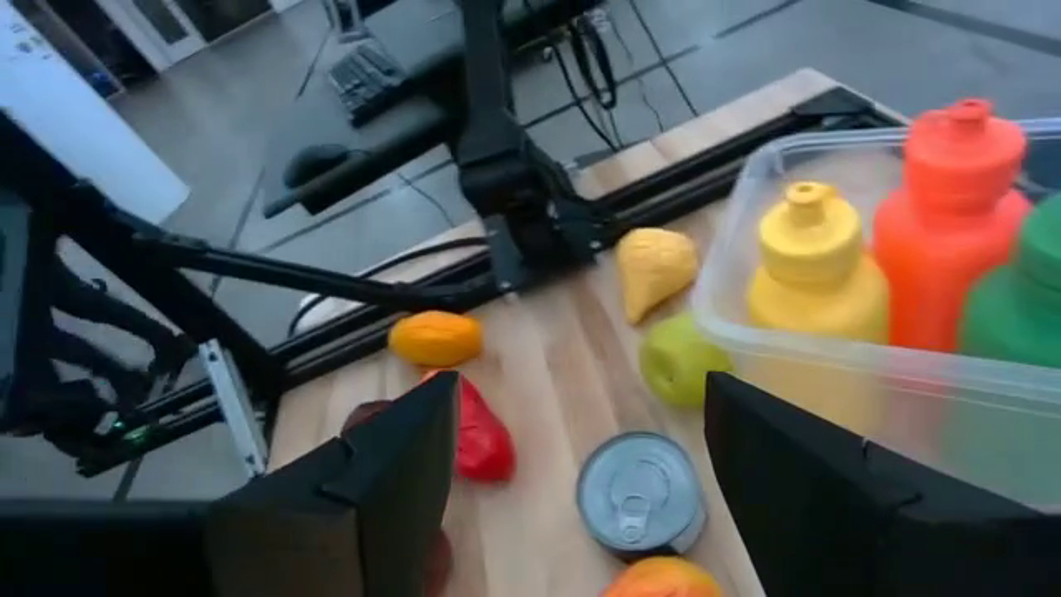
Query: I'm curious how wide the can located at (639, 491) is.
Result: 8.6cm
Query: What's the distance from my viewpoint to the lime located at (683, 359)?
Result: 39.4cm
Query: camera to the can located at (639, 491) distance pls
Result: 36.8cm
